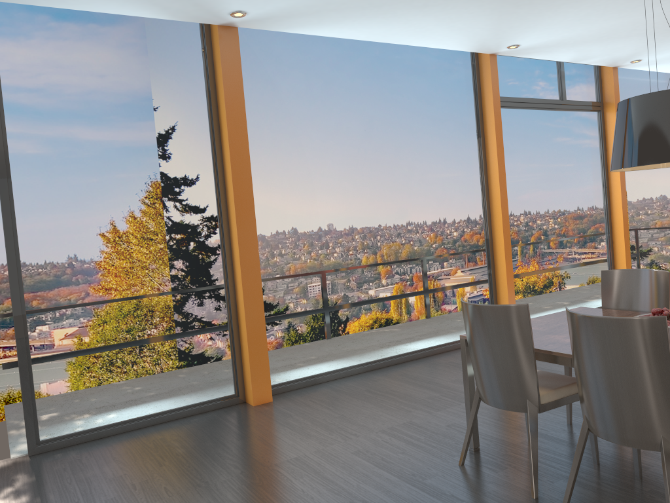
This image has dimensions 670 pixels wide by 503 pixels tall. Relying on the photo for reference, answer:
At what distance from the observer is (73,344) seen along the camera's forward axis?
4.31 meters

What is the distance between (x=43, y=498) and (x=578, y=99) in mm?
7089

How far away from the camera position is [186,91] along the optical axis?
188 inches

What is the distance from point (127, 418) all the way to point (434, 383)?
2539 mm

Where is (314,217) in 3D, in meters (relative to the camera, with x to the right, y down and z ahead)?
(-0.19, -0.27, 5.39)

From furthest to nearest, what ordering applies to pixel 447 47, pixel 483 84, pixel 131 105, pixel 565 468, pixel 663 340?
pixel 483 84 → pixel 447 47 → pixel 131 105 → pixel 565 468 → pixel 663 340

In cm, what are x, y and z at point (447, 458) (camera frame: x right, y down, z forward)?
(67, 127, 346)

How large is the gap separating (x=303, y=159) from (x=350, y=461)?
9.15 ft

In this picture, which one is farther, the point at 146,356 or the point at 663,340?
the point at 146,356

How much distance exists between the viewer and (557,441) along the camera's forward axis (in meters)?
3.58

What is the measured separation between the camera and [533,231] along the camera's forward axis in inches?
273

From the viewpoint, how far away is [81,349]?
4.34 m

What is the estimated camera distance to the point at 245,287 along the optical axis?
4813 millimetres

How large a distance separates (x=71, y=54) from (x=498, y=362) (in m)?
3.71

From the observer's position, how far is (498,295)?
653cm

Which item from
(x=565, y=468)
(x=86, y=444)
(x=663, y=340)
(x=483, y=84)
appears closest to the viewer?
(x=663, y=340)

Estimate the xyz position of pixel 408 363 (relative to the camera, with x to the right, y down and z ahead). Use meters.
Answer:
(0.73, 1.17, 5.79)

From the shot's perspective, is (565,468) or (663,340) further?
(565,468)

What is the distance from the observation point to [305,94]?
5353mm

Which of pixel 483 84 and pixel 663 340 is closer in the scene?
pixel 663 340

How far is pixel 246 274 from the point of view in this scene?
482cm

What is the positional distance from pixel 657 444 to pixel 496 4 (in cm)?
371

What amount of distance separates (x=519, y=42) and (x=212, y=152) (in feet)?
11.1
